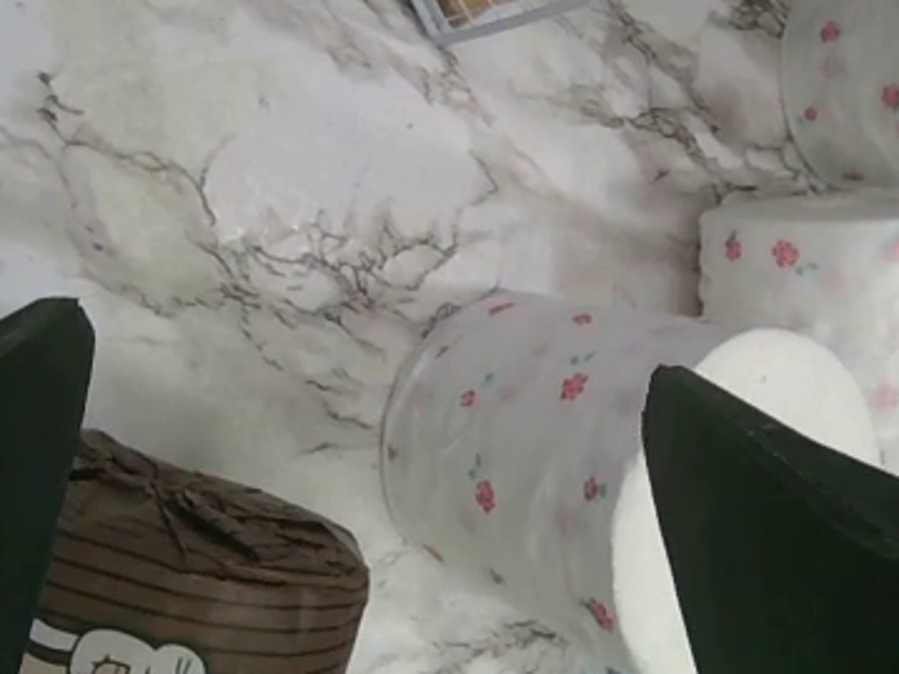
The roll at x=512, y=469, left or right of the fingertips, and how much (cm)? Round it. right 4
How much approach distance remains between the fingertips and the roll at x=512, y=469 (cm)? Round it. Number only. 5
